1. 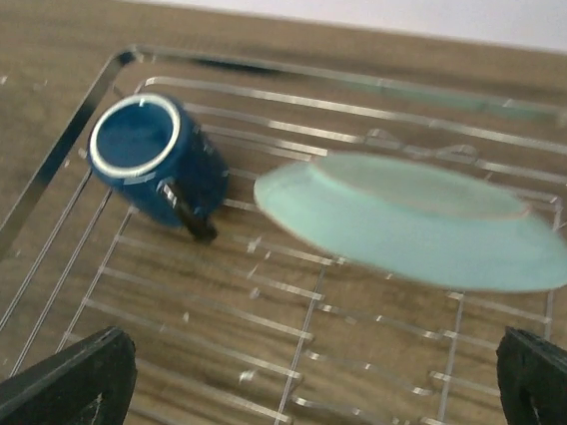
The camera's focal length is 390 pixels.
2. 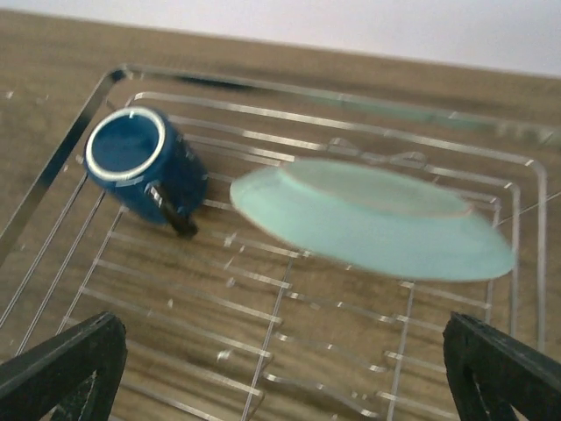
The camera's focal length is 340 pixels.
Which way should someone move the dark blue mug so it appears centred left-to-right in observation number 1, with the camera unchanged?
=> Right.
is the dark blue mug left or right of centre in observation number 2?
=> Left.
